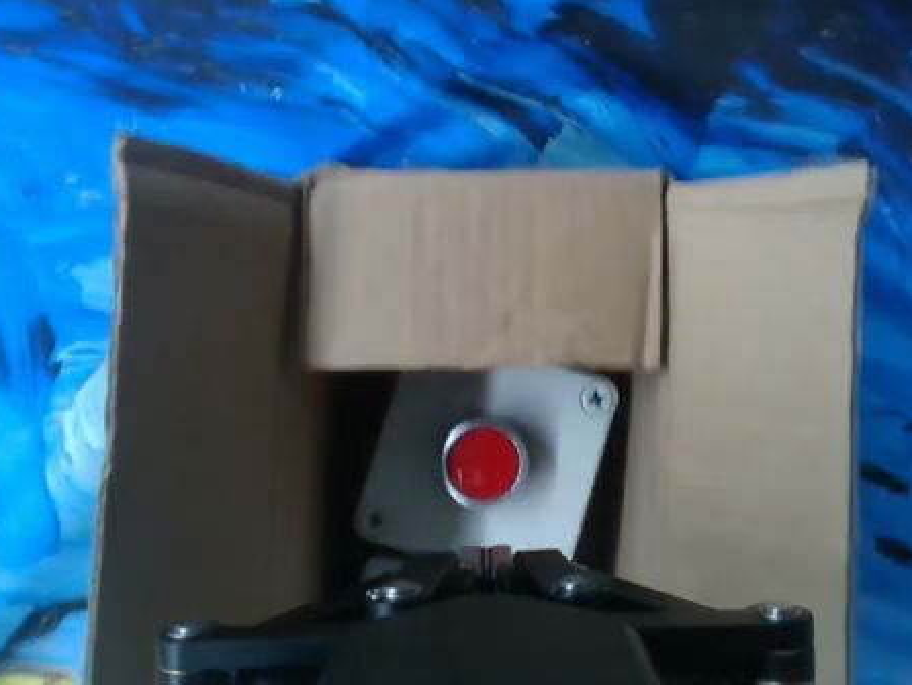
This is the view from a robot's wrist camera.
Please work out how wide the red button is. approximately 0.023 m
How far back from the lens is the red button? approximately 0.290 m
